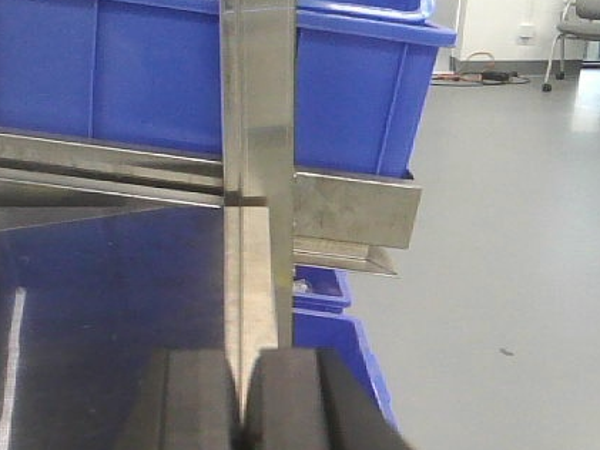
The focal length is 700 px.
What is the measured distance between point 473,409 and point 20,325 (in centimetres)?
146.2

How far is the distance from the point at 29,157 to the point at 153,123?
4.85 inches

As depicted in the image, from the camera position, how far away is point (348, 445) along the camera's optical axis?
0.292 ft

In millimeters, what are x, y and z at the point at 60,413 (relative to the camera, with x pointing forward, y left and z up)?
(355, 122, -97)

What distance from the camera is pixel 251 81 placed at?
1.989 feet

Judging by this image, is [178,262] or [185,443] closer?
[185,443]

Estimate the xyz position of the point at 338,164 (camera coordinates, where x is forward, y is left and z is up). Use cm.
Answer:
(71.5, -3.9, 6.1)

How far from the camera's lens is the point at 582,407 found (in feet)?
5.74

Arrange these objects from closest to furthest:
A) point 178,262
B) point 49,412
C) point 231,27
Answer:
point 49,412
point 178,262
point 231,27

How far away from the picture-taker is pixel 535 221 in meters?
2.79

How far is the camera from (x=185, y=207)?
0.63 metres

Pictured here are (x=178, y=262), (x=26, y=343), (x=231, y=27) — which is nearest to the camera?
(x=26, y=343)

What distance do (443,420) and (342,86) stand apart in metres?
1.19

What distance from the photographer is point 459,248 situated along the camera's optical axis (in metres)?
2.55

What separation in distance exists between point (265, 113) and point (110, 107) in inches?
6.60

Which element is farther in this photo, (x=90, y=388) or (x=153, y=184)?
(x=153, y=184)

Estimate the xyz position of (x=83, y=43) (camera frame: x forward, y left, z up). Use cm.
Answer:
(65.2, 20.5, 17.2)

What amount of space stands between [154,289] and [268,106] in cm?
21.2

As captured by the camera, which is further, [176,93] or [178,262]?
[176,93]

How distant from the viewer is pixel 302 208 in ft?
2.30

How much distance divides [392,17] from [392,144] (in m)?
0.12

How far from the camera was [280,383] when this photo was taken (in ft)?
0.34

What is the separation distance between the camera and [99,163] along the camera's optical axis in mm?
667
